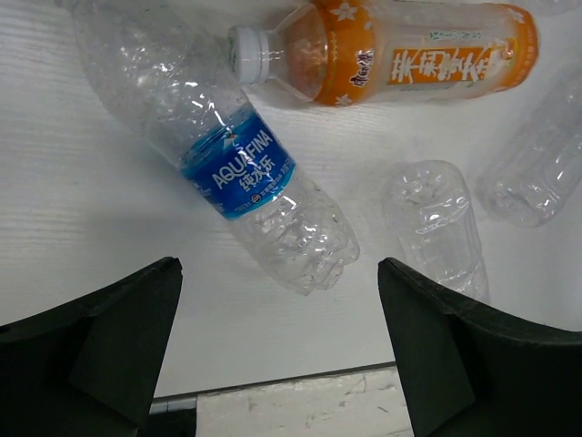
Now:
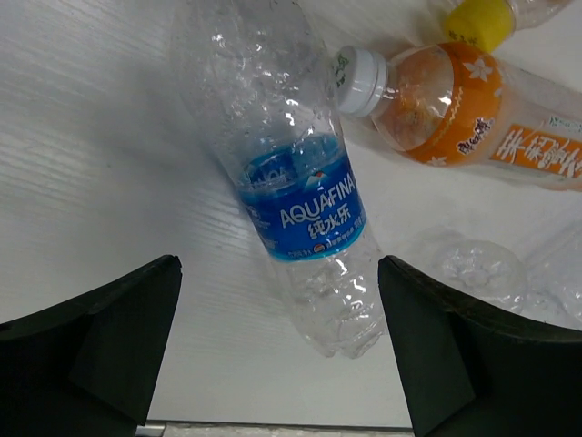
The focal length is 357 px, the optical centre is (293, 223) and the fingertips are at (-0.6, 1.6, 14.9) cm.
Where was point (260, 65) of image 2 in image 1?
[149, 62]
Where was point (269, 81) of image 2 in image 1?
[160, 72]
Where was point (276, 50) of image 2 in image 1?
[158, 46]
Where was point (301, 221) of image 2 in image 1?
[232, 179]
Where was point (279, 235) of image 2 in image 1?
[221, 197]
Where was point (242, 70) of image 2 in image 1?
[136, 70]
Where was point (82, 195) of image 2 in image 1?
[69, 214]
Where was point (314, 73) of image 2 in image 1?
[197, 56]
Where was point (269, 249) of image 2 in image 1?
[222, 213]
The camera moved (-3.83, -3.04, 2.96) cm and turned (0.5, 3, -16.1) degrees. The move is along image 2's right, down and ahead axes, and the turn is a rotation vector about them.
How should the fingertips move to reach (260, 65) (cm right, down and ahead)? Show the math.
Match in image 1: (149, 62)
Lens distortion: small
With the camera's turn undone = (149, 62) rotated by (-0.5, -3, 16.1) degrees = (179, 26)
Shift in x = 179 - 260 = -81 px
Pixels from centre = 179 - 293 = -114 px
Depth = (focal length * move right - pixels from centre * move ahead) / shift = (357 * (-3.83) - (-114) * 2.96) / (-81) = (-1367.31 - (-337.44)) / (-81) = -1029.87 / (-81) = 12.7 cm
Right of the camera = (x - centre x) * depth / focal length = (260 - 293) * 12.7 / 357 = -1.2 cm
Down from the camera = (y - centre y) * depth / focal length = (65 - 223) * 12.7 / 357 = -5.6 cm
From the fingertips = (right, down, depth) - fingertips = (-1.2, -5.6, 12.7) - (-0.6, 1.6, 14.9) = (-0.6, -7.2, -2.2) cm
Between the fingers? no
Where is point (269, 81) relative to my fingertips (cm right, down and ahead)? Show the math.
Match in image 1: (160, 72)
Lens distortion: small
With the camera's turn undone = (160, 72) rotated by (-0.5, -3, 16.1) degrees = (187, 39)
Shift in x = 187 - 269 = -82 px
Pixels from centre = 187 - 293 = -106 px
Depth = (focal length * move right - pixels from centre * move ahead) / shift = (357 * (-3.83) - (-106) * 2.96) / (-82) = (-1367.31 - (-313.76)) / (-82) = -1053.55 / (-82) = 12.8 cm
Right of the camera = (x - centre x) * depth / focal length = (269 - 293) * 12.8 / 357 = -0.9 cm
Down from the camera = (y - centre y) * depth / focal length = (81 - 223) * 12.8 / 357 = -5.1 cm
From the fingertips = (right, down, depth) - fingertips = (-0.9, -5.1, 12.8) - (-0.6, 1.6, 14.9) = (-0.3, -6.7, -2.1) cm
Between the fingers? no
